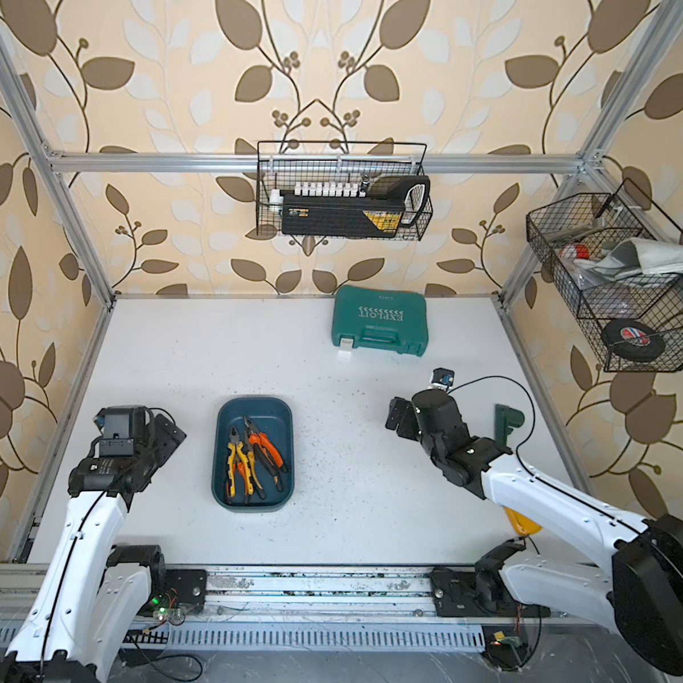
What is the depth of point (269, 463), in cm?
87.6
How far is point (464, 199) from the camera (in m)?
1.02
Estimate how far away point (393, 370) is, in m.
1.08
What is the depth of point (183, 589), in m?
0.75
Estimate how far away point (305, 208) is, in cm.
84.0
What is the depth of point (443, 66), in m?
0.81
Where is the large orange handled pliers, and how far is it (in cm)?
(264, 447), 91.7 cm
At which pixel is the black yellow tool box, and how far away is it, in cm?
(378, 213), 85.3 cm
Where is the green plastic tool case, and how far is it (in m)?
(362, 317), 1.122 m
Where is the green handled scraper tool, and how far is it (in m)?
(506, 419), 0.959 m
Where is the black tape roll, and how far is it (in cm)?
(633, 341), 73.2 cm
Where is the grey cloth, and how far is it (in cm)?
(636, 256), 64.9 cm
